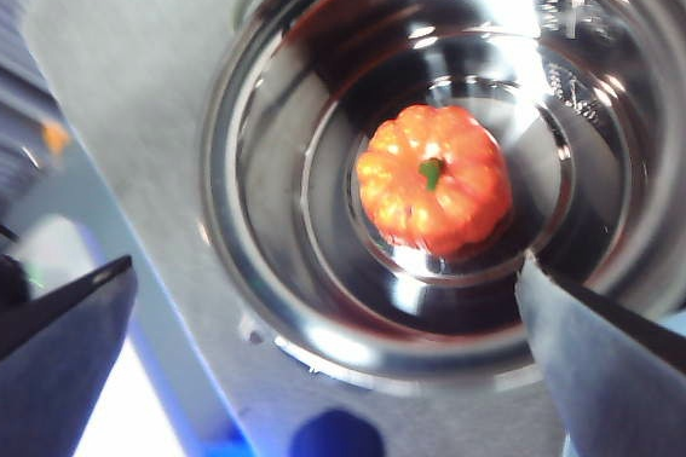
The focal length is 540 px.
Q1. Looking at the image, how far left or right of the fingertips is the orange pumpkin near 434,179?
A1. Right: 5.1 cm

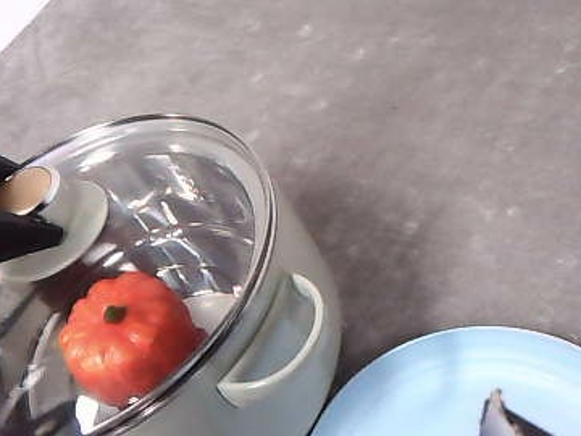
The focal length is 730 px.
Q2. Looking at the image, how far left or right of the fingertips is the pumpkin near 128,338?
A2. Left: 8.6 cm

